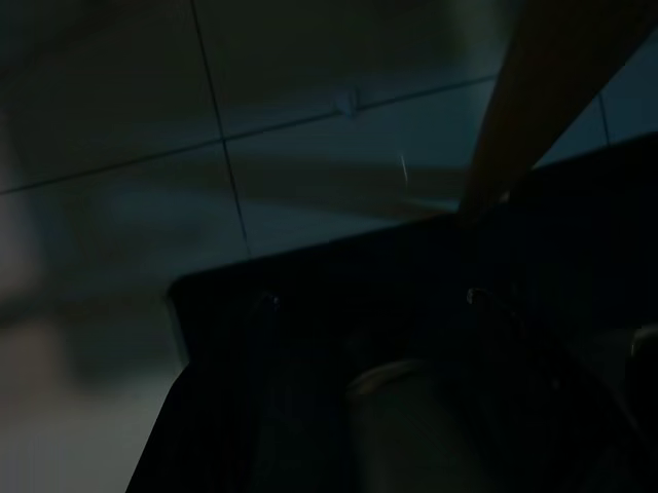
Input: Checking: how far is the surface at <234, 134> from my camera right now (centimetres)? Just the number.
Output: 42.7
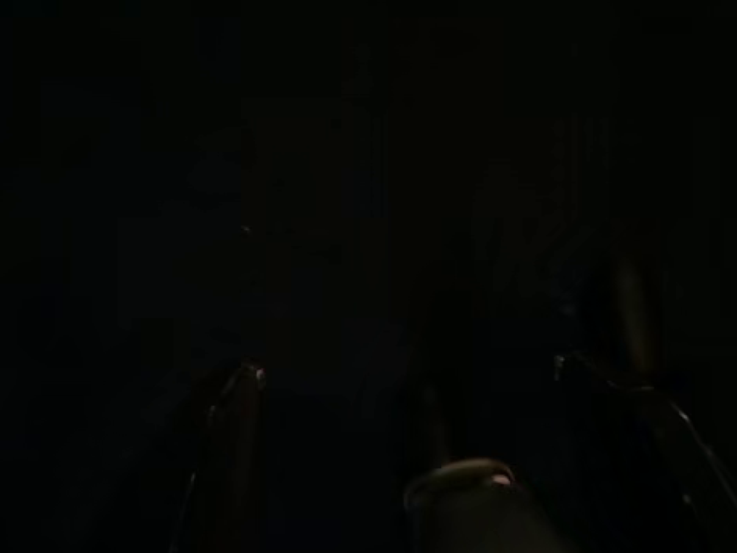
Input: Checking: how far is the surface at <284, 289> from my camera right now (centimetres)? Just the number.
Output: 61.8
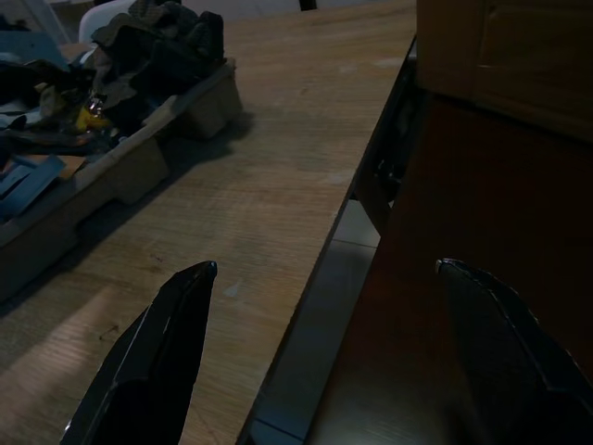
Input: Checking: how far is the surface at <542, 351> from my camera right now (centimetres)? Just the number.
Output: 6.9
